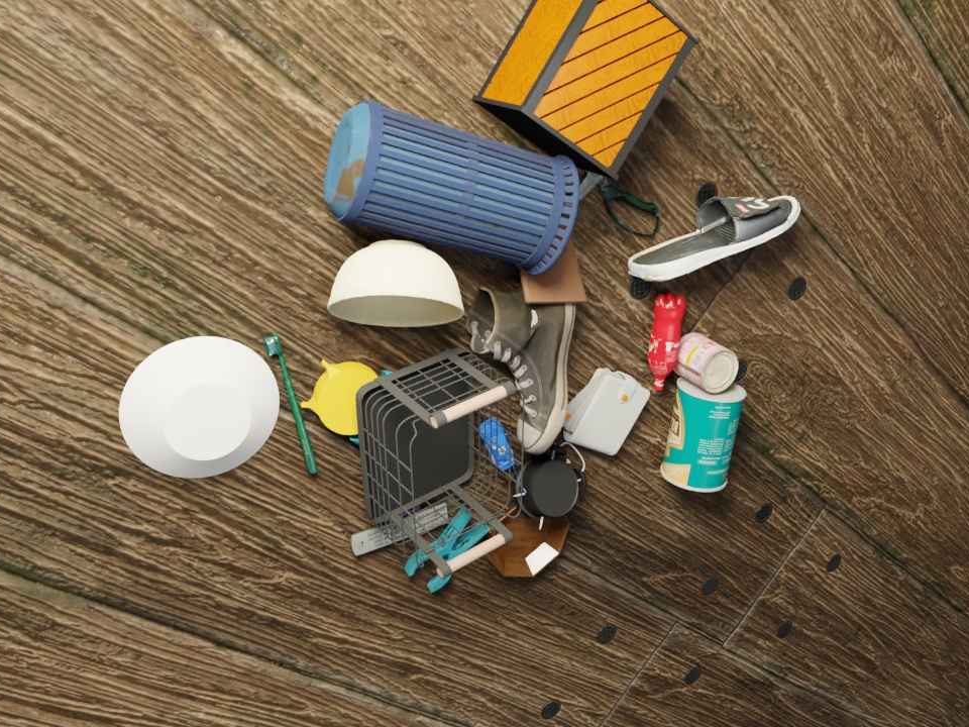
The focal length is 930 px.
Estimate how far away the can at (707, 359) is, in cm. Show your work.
Opposite edges: (679, 344), (738, 376)
True span across the line of sight: about 9.7 cm
Span in pixels = sqrt((738 - 679)^2 + (376 - 344)^2) = 67 px
Distance from the camera = focal length * true span / span in pixels = 930 * 9.7 / 67 = 134.6 cm
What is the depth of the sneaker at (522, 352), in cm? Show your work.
Opposite edges: (521, 292), (521, 446)
True span across the line of sight: about 19.5 cm
Span in pixels = 446 - 292 = 154 px
Distance from the camera = focal length * true span / span in pixels = 930 * 19.5 / 154 = 117.8 cm
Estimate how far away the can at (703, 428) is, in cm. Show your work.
Opposite edges: (731, 386), (711, 493)
True span across the line of sight: about 16.0 cm
Span in pixels = sqrt((731 - 711)^2 + (493 - 386)^2) = 109 px
Distance from the camera = focal length * true span / span in pixels = 930 * 16.0 / 109 = 136.5 cm
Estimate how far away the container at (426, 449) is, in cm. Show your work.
Opposite edges: (444, 351), (444, 579)
True span across the line of sight: about 27.5 cm
Span in pixels = 579 - 351 = 228 px
Distance from the camera = focal length * true span / span in pixels = 930 * 27.5 / 228 = 112.2 cm
